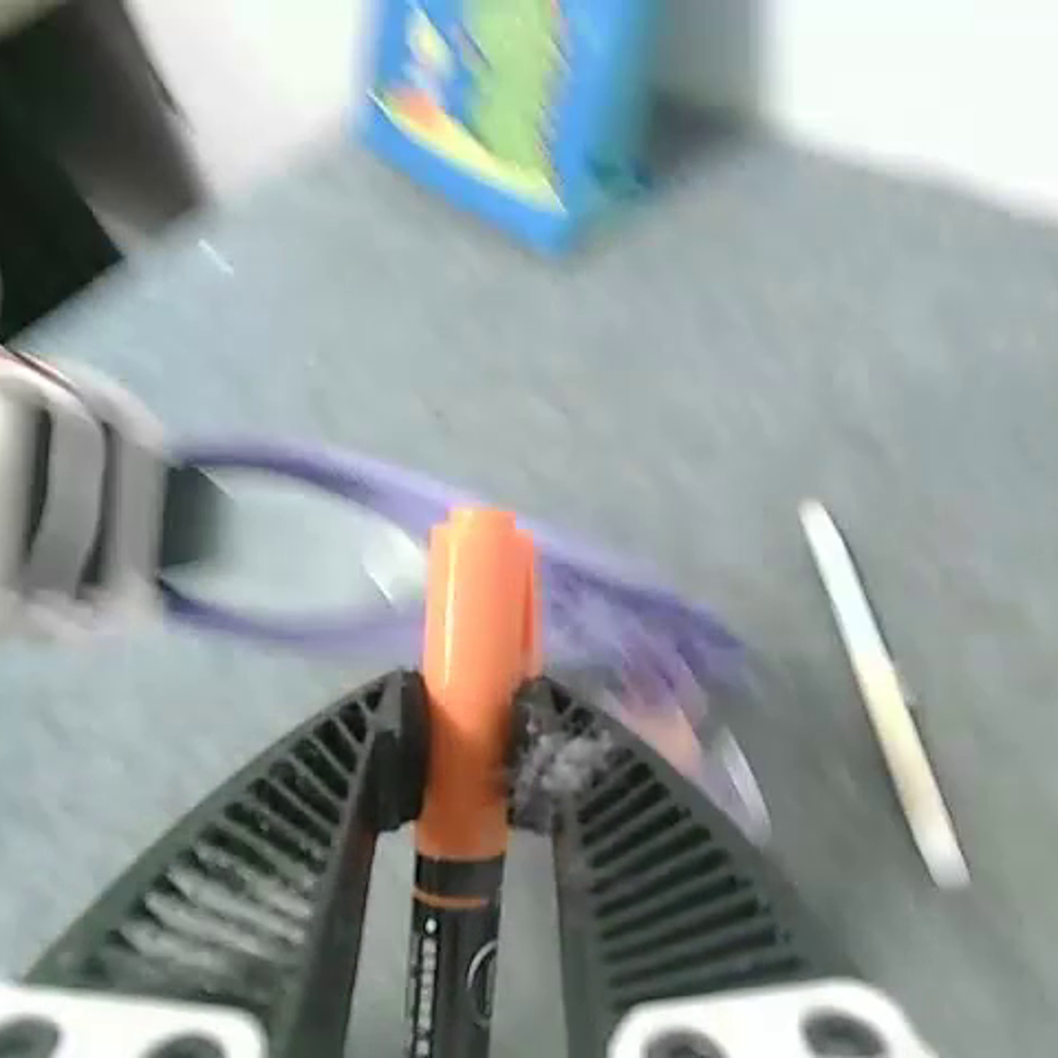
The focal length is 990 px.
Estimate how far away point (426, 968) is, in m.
0.128
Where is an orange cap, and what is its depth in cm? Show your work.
Position in the image: (477, 616)
Endpoints: (475, 859), (484, 511)
Apparent size = sqrt((484 - 475)^2 + (859 - 511)^2) = 348 px
Physical size: about 4.5 cm
Distance = focal length * physical size / apparent size = 990 * 4.5 / 348 = 12.8 cm
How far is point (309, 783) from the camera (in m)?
0.105
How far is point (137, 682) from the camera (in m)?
0.445
